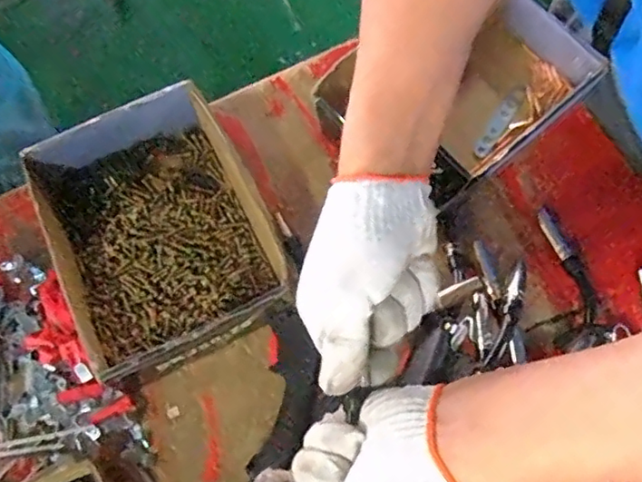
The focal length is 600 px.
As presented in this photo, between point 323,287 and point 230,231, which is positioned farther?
point 230,231

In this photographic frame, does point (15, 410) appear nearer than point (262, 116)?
Yes

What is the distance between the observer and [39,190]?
0.583m

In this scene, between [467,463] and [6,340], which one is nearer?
[467,463]

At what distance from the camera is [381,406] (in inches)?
13.92

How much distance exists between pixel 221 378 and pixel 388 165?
28.8 centimetres

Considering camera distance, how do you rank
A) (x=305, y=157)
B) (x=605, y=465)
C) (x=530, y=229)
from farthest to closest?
(x=305, y=157), (x=530, y=229), (x=605, y=465)

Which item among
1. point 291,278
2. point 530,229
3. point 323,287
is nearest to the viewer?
point 323,287

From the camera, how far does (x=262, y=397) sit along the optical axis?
54.6cm

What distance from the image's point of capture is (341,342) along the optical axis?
1.188 ft

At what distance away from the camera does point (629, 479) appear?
295 millimetres

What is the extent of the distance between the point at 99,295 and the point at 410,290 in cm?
32.9

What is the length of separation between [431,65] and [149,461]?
0.415m

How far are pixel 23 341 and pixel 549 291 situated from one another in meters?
0.507

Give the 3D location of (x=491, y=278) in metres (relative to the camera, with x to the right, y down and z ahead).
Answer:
(0.160, 0.035, 0.568)

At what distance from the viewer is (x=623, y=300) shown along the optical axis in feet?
1.888

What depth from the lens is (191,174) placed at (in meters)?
0.635

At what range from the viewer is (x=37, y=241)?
63.7 cm

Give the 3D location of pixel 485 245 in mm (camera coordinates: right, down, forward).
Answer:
(162, 4, 594)

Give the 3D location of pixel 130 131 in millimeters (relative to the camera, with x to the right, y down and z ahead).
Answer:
(-196, -113, 618)

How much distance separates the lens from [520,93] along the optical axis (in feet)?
2.057

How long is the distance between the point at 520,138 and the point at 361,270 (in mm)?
331

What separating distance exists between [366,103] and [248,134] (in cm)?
32.6
